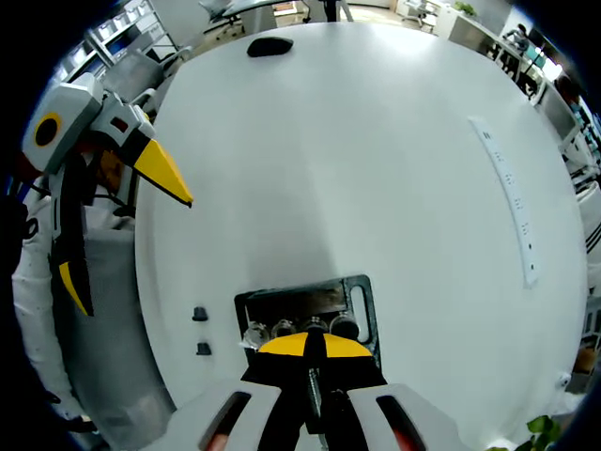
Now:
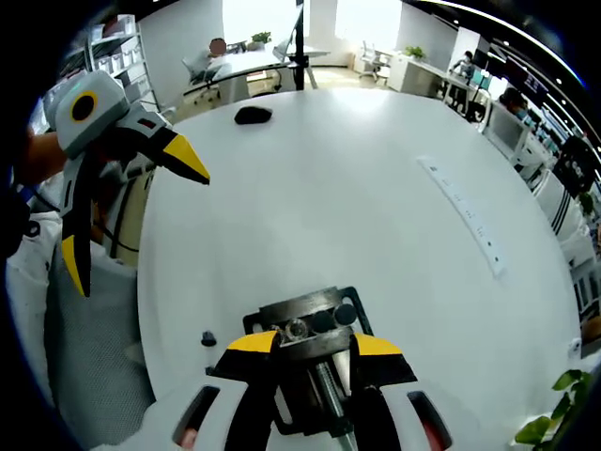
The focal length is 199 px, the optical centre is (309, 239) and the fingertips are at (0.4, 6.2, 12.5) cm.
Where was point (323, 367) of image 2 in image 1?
[313, 371]
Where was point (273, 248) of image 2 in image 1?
[280, 217]
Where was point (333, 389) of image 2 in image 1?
[316, 390]
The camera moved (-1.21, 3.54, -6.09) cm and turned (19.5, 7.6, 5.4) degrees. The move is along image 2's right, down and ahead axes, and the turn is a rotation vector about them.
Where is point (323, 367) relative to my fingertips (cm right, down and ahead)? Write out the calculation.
Match in image 1: (313, 371)
Lens distortion: noticeable, but triangulation still works here
Without the rotation = (313, 371) rotated by (-19.5, -7.6, -5.4) degrees = (304, 504)
Disparity in y = 504 - 367 = 137 px
Pixels from centre = 504 - 239 = 265 px
Depth = (focal length × move down - pixels from centre × move ahead) / disparity = (199 × 3.54 - 265 × (-6.09)) / 137 = (704.46 - (-1613.85)) / 137 = 2318.31 / 137 = 16.9 cm
Right of the camera ≈ 1.3 cm
Down from the camera ≈ 12.8 cm
Offset = (right, down, depth) - fingertips = (1.3, 12.8, 16.9) - (0.4, 6.2, 12.5) = (0.9, 6.6, 4.4) cm
Between the fingers? no
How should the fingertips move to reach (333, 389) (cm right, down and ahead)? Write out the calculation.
Match in image 1: (316, 390)
Lens distortion: too large to triangulate
Depth ≈ 14.9 cm
Right of the camera ≈ 2.3 cm
Down from the camera ≈ 14.2 cm
Offset = (right, down, depth) - fingertips = (2.3, 14.2, 14.9) - (0.4, 6.2, 12.5) = (1.9, 8.0, 2.4) cm
Between the fingers? no
